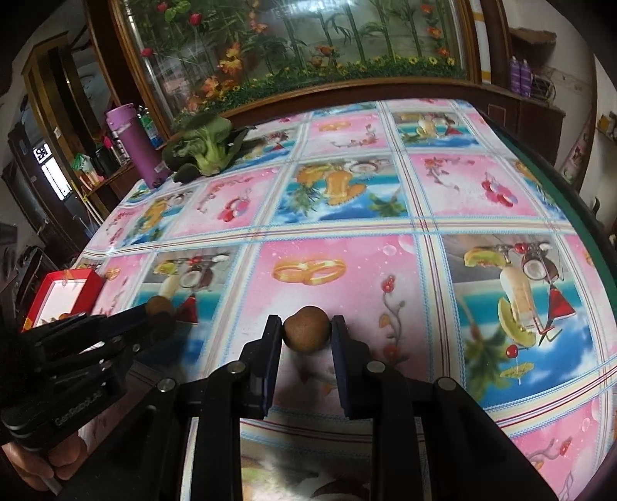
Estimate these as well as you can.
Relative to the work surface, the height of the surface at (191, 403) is 6.1 cm.
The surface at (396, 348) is 0.0 cm above the work surface.
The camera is 12.7 cm above the work surface.
